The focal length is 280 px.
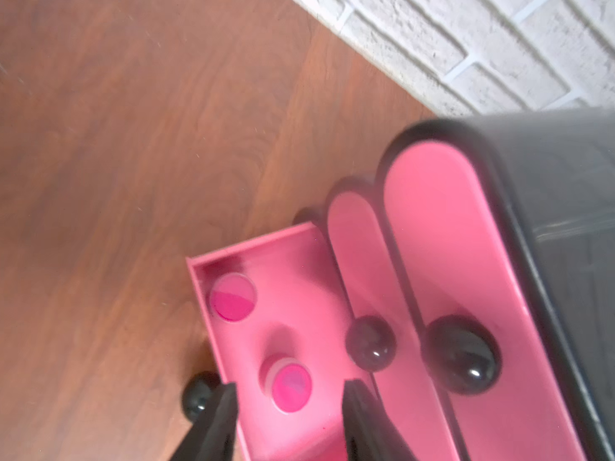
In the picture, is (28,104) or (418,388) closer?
(418,388)

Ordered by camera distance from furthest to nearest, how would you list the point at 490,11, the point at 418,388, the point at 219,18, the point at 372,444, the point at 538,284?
the point at 490,11
the point at 219,18
the point at 418,388
the point at 538,284
the point at 372,444

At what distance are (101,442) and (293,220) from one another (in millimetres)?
205

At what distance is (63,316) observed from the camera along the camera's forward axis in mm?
179

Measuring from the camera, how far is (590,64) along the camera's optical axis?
0.377m

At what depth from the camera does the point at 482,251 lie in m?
0.121

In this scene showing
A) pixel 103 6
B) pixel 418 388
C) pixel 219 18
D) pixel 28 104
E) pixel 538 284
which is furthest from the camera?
pixel 219 18

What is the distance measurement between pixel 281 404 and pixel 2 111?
27.3 cm

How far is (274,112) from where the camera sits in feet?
0.959

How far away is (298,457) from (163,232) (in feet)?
0.649

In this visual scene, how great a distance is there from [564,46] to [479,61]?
0.091 m

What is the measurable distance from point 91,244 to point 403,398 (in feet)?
0.766

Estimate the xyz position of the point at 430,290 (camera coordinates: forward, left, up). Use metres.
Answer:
(0.148, -0.062, -0.029)

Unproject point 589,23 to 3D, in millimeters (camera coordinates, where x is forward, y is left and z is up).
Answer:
(345, -330, 229)

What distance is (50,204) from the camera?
188 mm

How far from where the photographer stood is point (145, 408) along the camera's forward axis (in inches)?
7.42

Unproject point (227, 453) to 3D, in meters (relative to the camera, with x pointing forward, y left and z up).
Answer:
(0.082, 0.024, -0.061)

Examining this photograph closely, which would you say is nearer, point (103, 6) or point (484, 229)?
point (484, 229)

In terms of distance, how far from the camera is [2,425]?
15.6 centimetres

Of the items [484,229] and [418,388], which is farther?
[418,388]

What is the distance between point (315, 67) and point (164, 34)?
0.541 ft

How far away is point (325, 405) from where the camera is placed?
244 mm

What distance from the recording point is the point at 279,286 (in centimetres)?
25.0
